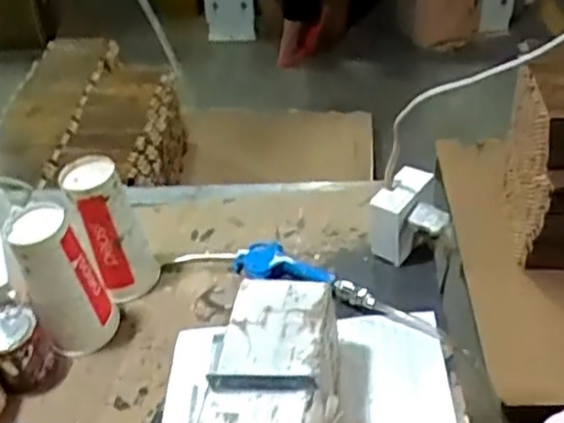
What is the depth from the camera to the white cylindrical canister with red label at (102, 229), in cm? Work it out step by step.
Edge pixels: (79, 158), (143, 296)
Actual size across the line of sight: about 18.5 cm
Size in the image = sqrt((143 - 79)^2 + (296 - 158)^2) = 152 px
Focal length: about 690 px
Depth = focal length * actual size / size in the image = 690 * 18.5 / 152 = 84.0 cm
